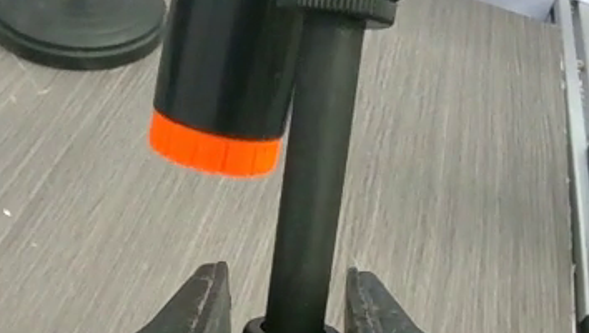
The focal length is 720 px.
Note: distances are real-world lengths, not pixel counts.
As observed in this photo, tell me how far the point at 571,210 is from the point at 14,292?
0.322 metres

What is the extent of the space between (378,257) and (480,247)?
0.063 meters

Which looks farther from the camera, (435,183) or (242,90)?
(435,183)

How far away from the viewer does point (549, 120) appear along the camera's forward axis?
506 millimetres

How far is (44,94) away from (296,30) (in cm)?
32.2

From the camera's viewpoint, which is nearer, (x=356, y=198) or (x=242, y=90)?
(x=242, y=90)

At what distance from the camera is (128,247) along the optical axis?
34.9 centimetres

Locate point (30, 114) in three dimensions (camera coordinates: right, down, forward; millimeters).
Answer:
(-147, -29, 402)

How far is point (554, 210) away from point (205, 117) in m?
0.353

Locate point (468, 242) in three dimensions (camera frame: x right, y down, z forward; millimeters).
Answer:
(97, 43, 401)

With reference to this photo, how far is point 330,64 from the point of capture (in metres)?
0.116

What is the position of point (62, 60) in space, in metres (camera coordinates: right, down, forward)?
(-0.138, -0.063, 0.431)

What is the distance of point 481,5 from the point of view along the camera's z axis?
0.613 m

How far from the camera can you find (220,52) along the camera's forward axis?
12.7cm

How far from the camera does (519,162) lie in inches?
18.26

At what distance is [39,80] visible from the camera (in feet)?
1.389

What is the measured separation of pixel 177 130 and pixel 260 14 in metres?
0.026

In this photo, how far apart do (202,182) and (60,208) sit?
7.5 centimetres

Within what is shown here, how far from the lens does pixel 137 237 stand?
13.96 inches

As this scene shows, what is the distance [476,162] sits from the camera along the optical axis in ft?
1.491
